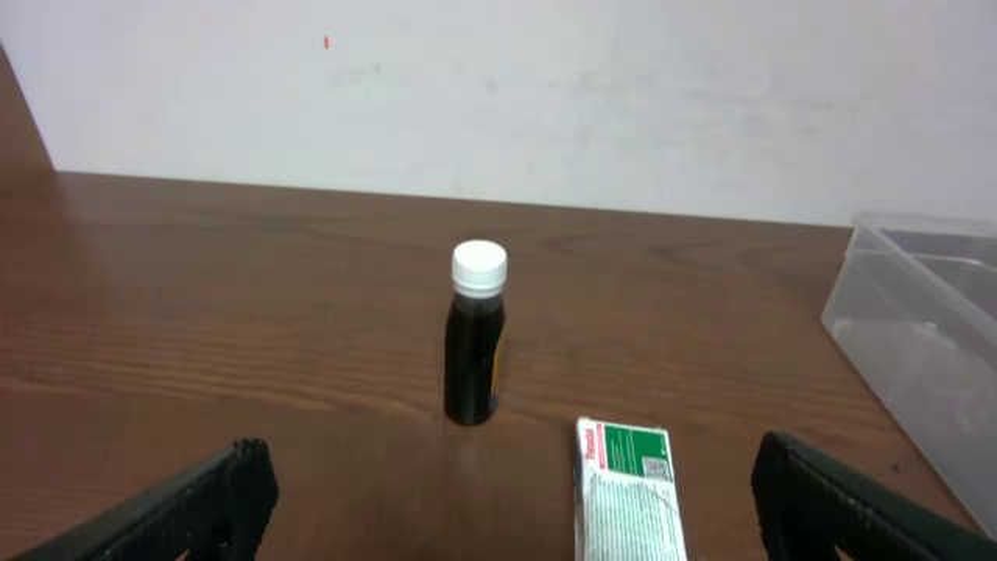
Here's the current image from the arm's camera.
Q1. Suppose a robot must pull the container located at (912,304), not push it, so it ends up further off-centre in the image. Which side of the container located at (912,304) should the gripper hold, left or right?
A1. Right.

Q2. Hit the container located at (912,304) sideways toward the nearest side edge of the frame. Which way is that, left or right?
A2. Right.

